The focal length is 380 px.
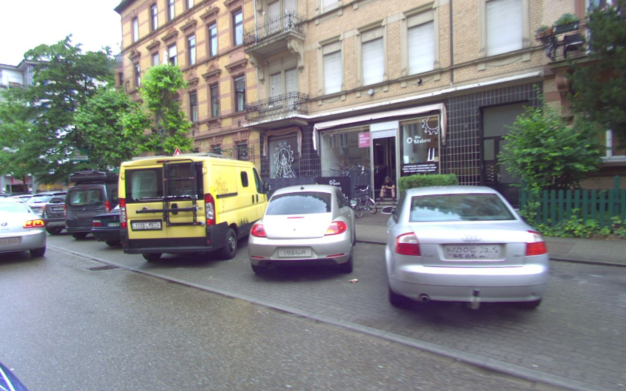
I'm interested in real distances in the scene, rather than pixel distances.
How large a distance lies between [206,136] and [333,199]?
60.7 feet

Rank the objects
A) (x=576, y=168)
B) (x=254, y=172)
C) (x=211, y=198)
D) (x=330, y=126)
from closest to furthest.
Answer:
(x=211, y=198) < (x=576, y=168) < (x=254, y=172) < (x=330, y=126)

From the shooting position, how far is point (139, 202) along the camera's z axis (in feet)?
23.9

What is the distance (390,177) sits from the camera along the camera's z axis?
54.9 feet

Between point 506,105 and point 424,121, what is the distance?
9.15 feet

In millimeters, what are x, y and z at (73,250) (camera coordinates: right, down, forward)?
(-6696, 1476, 10420)

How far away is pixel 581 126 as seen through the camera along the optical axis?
33.9 feet

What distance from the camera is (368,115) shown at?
15632 millimetres

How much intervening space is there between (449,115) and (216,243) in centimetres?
978

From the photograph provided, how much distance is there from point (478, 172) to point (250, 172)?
7882mm

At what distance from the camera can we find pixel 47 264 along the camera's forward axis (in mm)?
8352

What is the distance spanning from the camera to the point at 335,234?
20.0ft

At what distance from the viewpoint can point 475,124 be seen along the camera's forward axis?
12915 millimetres

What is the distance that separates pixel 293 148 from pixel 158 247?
14.9 metres

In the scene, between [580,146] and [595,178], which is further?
[595,178]

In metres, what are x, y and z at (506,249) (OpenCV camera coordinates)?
(1.88, 0.51, 3.72)

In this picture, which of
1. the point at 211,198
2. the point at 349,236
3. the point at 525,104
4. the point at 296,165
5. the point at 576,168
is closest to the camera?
the point at 349,236

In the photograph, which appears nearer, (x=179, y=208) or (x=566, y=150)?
(x=179, y=208)

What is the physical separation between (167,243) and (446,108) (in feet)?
34.9

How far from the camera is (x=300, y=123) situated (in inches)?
684

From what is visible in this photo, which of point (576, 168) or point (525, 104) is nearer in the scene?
point (576, 168)

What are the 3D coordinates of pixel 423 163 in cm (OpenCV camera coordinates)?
(475, -134, 1632)

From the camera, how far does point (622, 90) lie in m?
7.63
